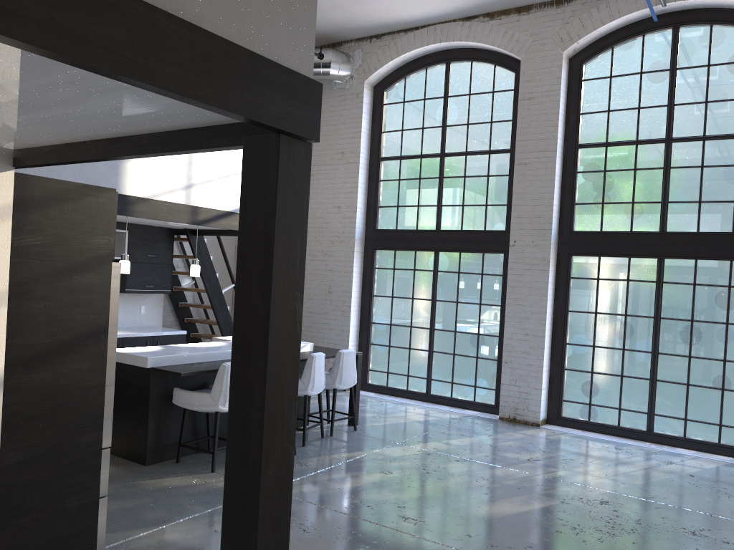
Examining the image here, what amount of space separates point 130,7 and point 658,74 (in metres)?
7.63

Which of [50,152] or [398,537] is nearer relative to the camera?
[50,152]

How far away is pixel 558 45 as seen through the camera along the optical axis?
26.3ft

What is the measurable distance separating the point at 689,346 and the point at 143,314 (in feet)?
23.1

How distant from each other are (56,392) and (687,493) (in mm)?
5233

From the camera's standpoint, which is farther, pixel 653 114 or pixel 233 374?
pixel 653 114

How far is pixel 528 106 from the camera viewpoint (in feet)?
27.0

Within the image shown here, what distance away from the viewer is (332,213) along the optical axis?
9961 millimetres

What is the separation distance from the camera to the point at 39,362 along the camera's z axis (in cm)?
334

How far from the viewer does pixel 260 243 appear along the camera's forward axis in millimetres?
1989

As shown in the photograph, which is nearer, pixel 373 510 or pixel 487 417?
pixel 373 510

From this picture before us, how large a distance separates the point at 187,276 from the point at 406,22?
503 cm

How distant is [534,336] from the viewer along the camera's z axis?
8112mm

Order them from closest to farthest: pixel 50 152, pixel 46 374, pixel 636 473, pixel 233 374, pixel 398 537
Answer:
pixel 233 374 < pixel 50 152 < pixel 46 374 < pixel 398 537 < pixel 636 473

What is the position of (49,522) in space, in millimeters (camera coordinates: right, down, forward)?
(-1712, 1284, 3430)

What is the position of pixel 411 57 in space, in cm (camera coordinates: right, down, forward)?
(65, -337, 942)

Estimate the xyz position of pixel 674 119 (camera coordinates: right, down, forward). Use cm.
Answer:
(365, -196, 755)

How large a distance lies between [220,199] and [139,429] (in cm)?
256

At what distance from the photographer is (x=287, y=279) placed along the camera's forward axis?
6.63 ft

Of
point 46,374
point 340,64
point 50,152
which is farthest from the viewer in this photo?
point 340,64

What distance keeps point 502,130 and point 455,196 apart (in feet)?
3.63

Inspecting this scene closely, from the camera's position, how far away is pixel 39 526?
338 centimetres

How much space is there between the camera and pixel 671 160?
7556 millimetres
